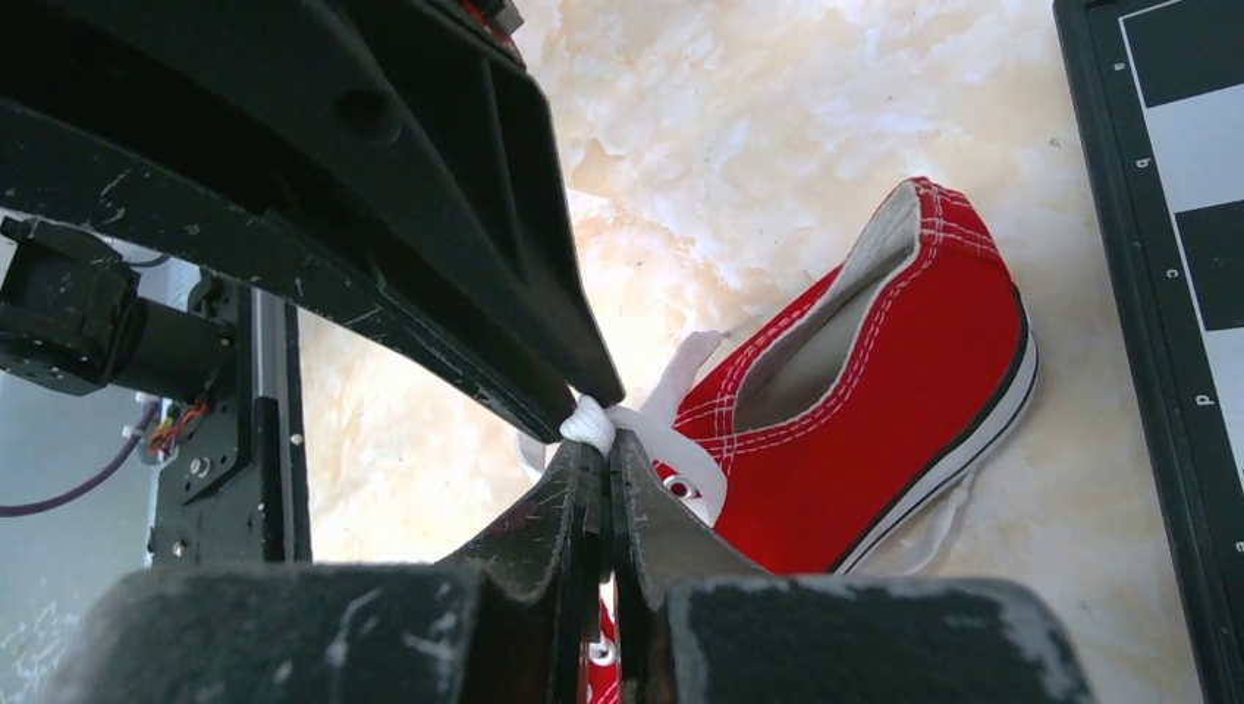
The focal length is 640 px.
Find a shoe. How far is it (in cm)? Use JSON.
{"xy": [857, 407], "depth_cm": 16.7}
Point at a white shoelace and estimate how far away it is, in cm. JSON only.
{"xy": [593, 424], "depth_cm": 13.6}
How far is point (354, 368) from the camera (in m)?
0.391
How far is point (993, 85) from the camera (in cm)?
23.4
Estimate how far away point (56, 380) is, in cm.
38.4
